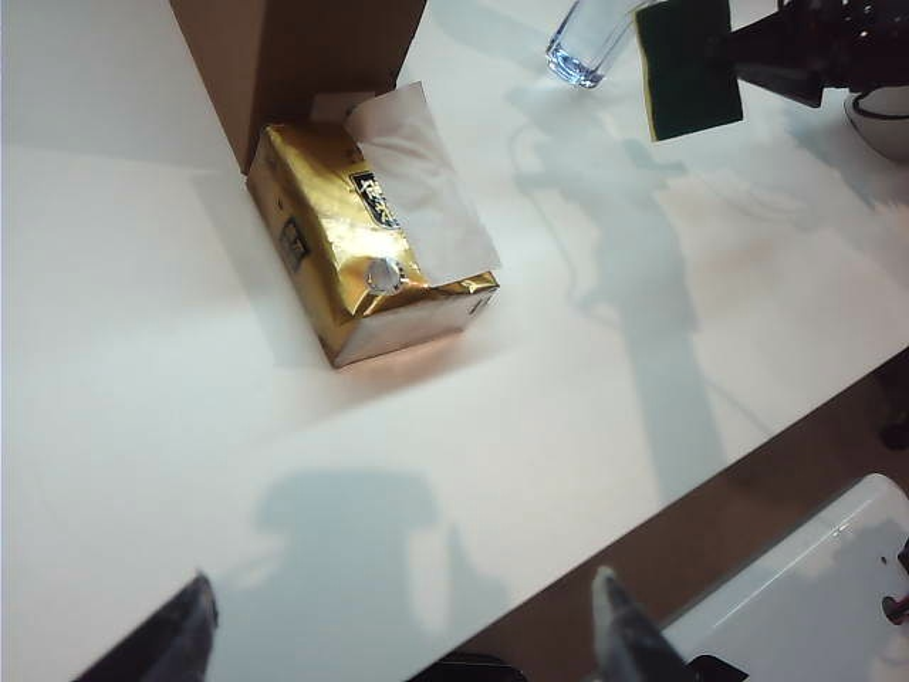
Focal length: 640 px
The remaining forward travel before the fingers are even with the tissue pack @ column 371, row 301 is 9.7 inches.
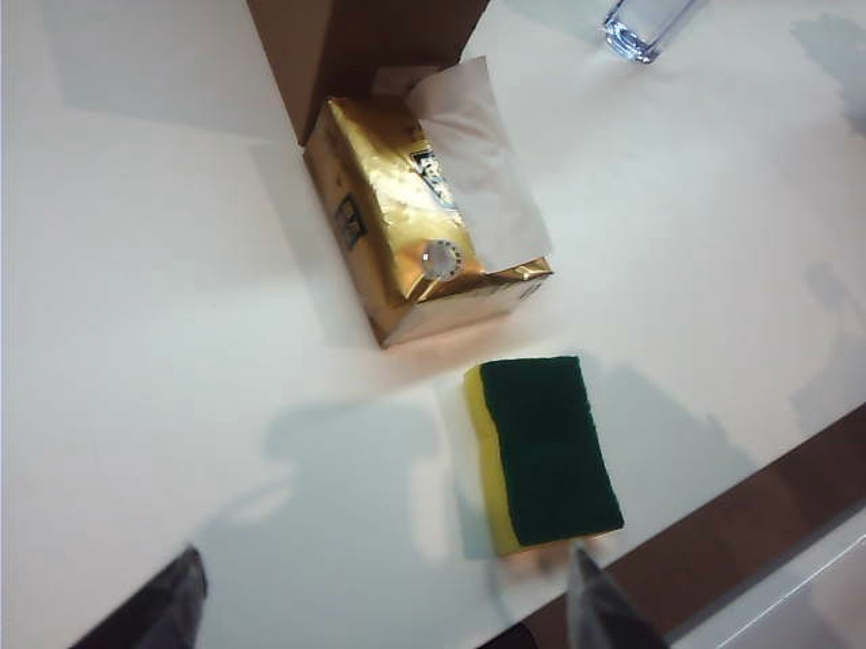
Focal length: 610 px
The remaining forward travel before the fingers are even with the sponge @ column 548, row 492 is 7.3 inches.
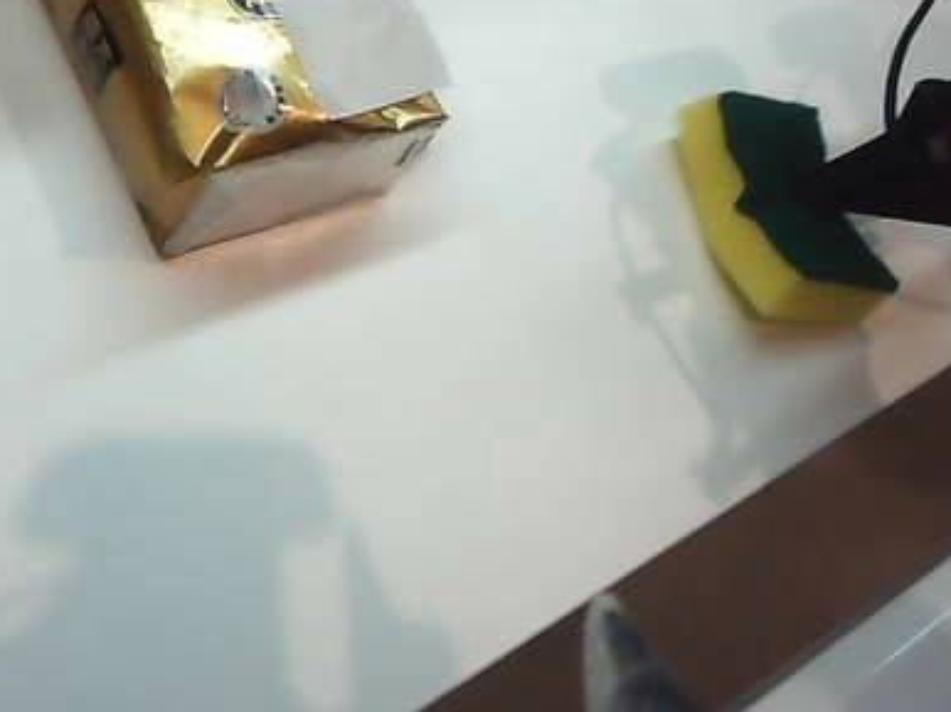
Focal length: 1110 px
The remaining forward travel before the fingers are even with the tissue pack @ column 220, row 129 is 9.9 inches.
